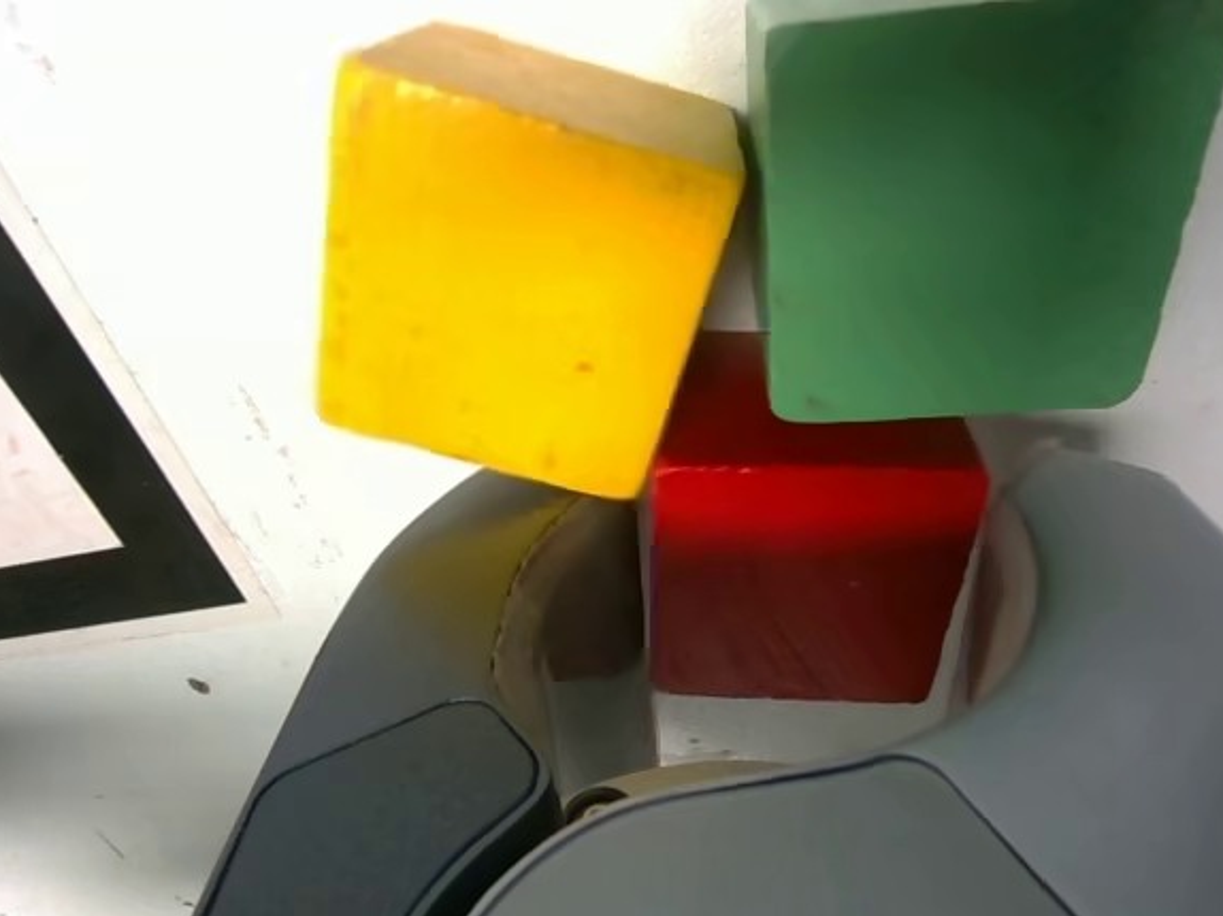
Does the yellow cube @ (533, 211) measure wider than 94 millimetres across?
no

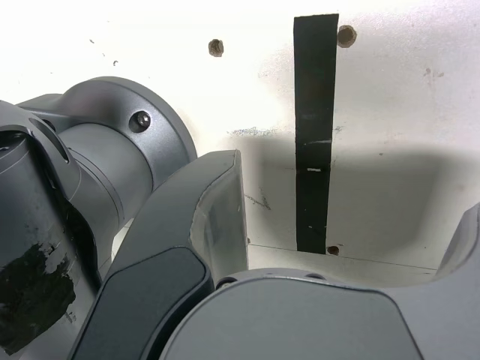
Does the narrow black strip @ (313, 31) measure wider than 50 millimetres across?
no

